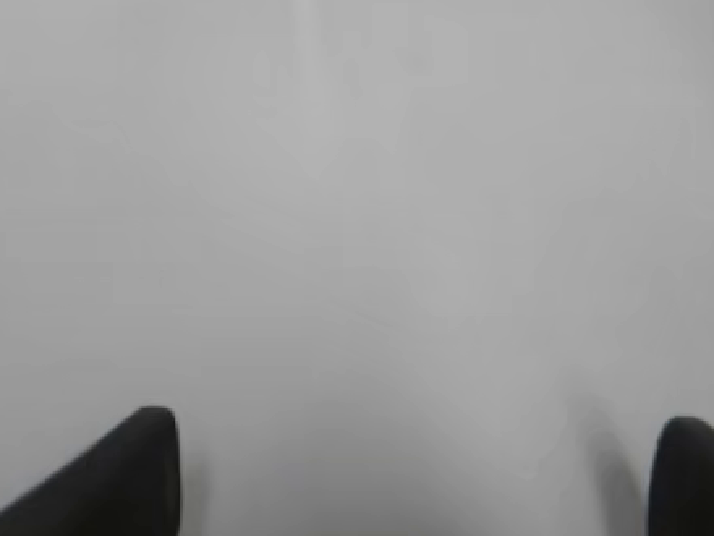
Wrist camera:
the spot at pixel <497, 481> camera distance	135 mm
closest between the spot at pixel <266, 178> and the spot at pixel <203, 5>	the spot at pixel <266, 178>
the spot at pixel <480, 298> depth from viewpoint	164 mm
more distant: the spot at pixel <154, 25> or the spot at pixel <248, 355>	the spot at pixel <154, 25>
depth reading for the spot at pixel <650, 447>	136 mm
